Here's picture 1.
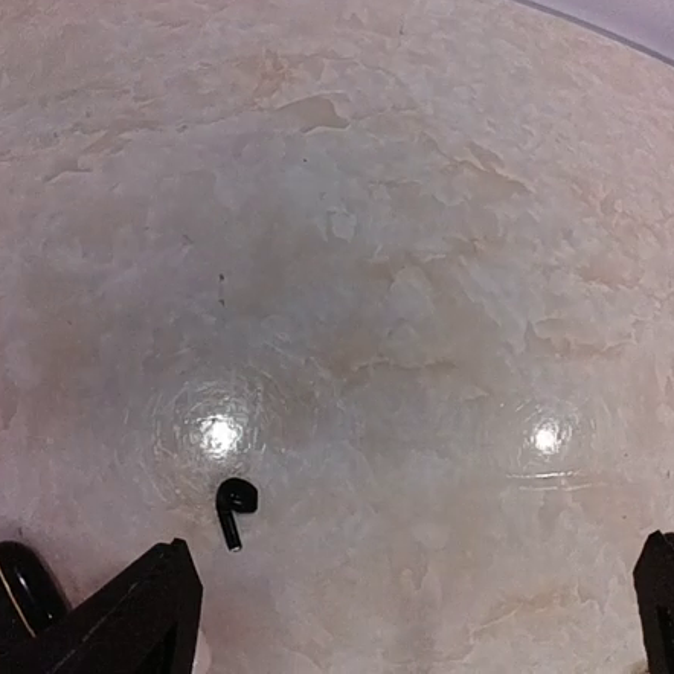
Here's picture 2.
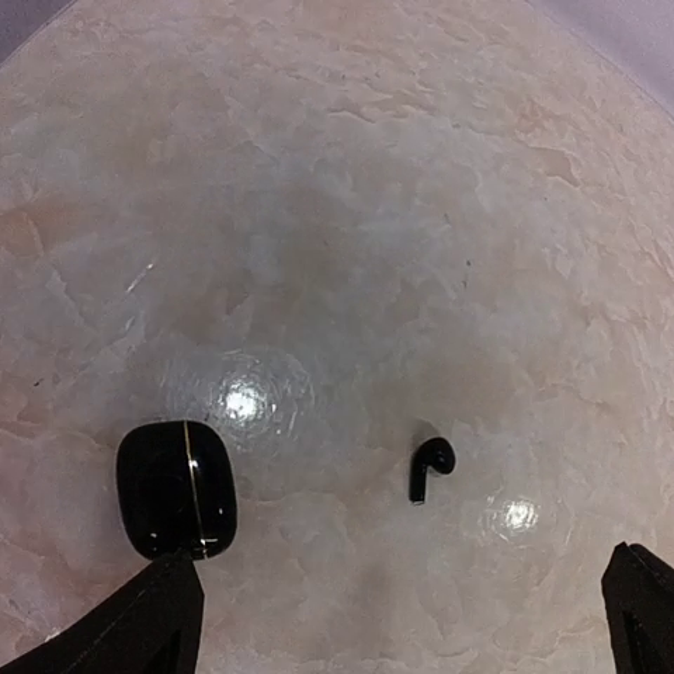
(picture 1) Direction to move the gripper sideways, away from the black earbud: right.
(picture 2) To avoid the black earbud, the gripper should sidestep left.
